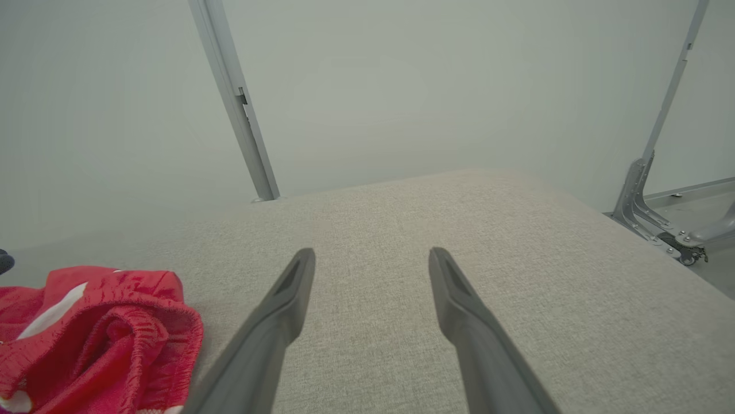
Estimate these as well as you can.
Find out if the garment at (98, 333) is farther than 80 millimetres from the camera Yes
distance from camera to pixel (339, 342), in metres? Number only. 0.204
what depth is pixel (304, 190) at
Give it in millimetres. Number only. 743
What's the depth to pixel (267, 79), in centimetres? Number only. 60.0
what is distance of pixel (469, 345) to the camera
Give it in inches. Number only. 2.8
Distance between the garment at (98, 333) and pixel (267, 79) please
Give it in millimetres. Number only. 578
